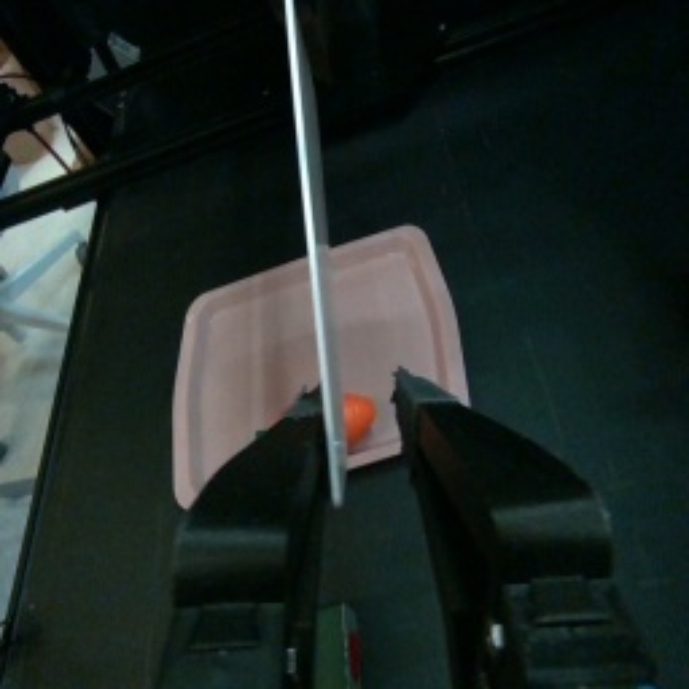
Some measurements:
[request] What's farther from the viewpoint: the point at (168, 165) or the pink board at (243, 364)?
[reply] The point at (168, 165) is further away.
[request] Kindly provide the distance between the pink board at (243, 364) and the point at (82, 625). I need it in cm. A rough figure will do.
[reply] Best guess: 18 cm.
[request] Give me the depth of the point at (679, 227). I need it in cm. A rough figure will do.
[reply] Its depth is about 32 cm.
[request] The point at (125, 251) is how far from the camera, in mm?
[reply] About 467 mm.
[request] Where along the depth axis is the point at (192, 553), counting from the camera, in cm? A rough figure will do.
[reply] About 7 cm from the camera.
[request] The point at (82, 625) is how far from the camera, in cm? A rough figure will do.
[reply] Roughly 30 cm.
